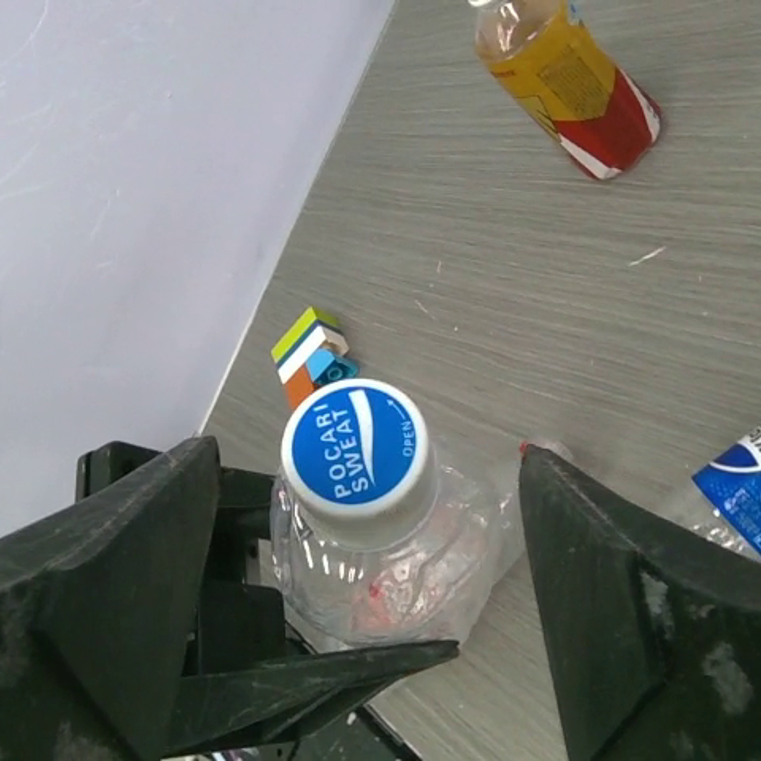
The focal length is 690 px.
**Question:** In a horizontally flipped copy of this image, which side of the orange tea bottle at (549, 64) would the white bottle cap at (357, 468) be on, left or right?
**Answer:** right

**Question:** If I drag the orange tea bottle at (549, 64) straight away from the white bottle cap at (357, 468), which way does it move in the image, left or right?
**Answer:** right

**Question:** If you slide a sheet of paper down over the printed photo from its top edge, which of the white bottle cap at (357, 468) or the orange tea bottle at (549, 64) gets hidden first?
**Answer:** the orange tea bottle

